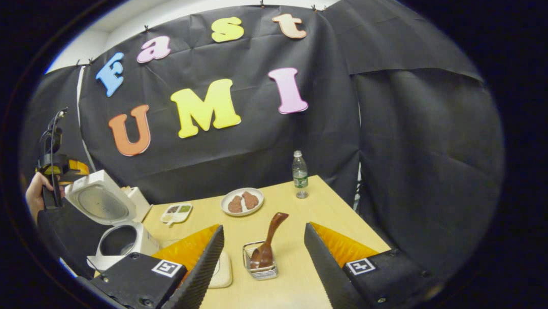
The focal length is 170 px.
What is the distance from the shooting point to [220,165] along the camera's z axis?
87.6 cm

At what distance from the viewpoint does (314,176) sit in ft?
2.802

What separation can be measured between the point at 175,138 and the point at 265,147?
0.518m

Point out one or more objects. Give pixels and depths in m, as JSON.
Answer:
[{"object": "chopstick holder", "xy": [260, 267], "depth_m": 0.298}]

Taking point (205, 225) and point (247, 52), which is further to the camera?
point (247, 52)

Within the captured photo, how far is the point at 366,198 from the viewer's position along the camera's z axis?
102.8 cm

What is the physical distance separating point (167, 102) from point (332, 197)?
1.025 meters

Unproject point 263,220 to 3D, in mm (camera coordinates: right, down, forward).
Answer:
(-36, 286, 578)

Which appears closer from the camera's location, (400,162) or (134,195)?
(134,195)

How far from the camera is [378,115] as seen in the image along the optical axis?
2.627ft

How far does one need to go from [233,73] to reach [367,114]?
85.3cm

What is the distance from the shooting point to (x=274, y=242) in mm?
462

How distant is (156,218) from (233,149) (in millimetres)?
613

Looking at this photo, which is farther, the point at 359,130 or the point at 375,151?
the point at 359,130

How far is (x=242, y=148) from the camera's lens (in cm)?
88.4

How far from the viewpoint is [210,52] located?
2.486 feet

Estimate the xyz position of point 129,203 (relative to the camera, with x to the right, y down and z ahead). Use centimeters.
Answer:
(-45.9, 17.1, 34.6)

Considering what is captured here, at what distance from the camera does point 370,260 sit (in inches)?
2.41
